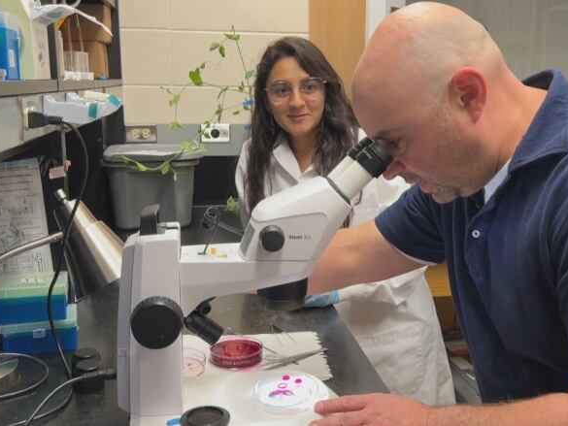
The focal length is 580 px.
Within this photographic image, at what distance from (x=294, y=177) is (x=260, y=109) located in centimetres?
29

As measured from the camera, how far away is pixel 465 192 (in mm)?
1065

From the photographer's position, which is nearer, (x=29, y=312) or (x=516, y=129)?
(x=516, y=129)

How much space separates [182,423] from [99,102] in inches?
30.1

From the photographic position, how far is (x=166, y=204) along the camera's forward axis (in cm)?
249

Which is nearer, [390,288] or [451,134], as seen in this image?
[451,134]

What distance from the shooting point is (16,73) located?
1.00 metres

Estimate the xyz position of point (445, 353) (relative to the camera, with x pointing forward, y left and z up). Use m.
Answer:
(1.89, -0.54, -0.47)

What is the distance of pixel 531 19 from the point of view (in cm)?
263

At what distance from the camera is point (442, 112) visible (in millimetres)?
952

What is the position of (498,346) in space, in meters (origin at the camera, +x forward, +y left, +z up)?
(1.07, -0.40, -0.25)

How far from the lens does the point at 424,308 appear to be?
1.81 m

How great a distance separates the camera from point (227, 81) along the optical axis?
2.73 meters

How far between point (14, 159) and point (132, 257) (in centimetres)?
75

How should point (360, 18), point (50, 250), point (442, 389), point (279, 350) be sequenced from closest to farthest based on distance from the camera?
point (279, 350) → point (50, 250) → point (442, 389) → point (360, 18)

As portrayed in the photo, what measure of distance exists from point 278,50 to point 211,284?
1214mm

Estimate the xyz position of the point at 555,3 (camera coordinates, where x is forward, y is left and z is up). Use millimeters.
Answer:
(2539, -1217, 939)

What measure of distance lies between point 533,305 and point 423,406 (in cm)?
25

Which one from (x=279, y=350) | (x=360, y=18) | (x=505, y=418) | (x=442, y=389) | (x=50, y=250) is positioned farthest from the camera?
(x=360, y=18)

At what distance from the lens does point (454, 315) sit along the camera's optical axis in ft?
9.99

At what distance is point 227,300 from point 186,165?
0.98m

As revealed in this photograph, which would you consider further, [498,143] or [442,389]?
[442,389]

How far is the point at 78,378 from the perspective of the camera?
1.12 metres
